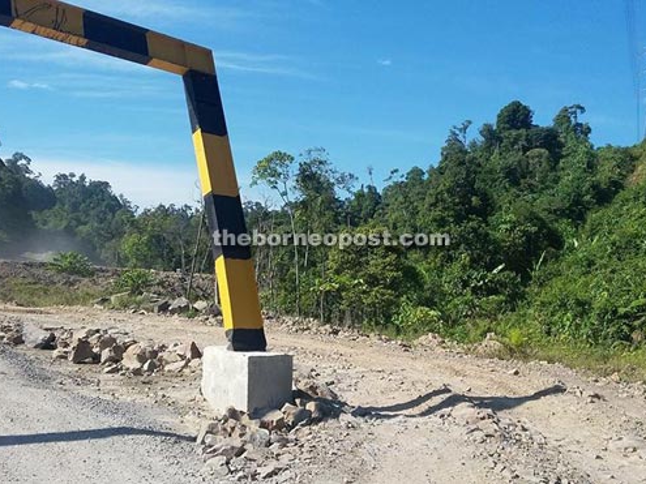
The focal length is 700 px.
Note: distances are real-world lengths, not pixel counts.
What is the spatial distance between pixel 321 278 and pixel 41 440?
19.5 meters

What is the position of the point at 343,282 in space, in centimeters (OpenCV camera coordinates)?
(70, 136, 2354)

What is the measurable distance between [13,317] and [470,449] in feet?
45.7

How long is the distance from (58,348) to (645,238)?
22.6 m

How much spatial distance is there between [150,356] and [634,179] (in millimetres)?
33207

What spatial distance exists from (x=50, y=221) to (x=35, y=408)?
63428mm

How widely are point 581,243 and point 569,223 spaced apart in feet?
9.63

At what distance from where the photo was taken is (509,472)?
5219 mm

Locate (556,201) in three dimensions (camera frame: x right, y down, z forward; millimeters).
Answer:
(11670, -2020, 34965)

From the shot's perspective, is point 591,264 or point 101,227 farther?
point 101,227

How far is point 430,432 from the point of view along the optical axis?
20.7ft

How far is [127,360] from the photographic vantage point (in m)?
10.4

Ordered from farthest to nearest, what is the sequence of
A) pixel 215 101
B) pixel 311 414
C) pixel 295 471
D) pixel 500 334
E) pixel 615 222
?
pixel 615 222 > pixel 500 334 > pixel 215 101 > pixel 311 414 > pixel 295 471

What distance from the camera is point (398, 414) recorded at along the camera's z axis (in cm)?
719

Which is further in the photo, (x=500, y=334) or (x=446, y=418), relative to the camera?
(x=500, y=334)

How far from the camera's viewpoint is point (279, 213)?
2923cm

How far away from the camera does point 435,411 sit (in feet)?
23.5

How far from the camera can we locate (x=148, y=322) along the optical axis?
16.6 m

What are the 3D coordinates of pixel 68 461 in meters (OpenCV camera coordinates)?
(-1.97, 1.70, 5.48)

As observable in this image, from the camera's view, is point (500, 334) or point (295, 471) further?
point (500, 334)

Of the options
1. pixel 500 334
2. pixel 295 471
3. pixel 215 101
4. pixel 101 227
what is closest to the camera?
pixel 295 471

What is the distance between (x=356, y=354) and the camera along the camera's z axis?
11.7 metres

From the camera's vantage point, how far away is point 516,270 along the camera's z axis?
29.7 metres
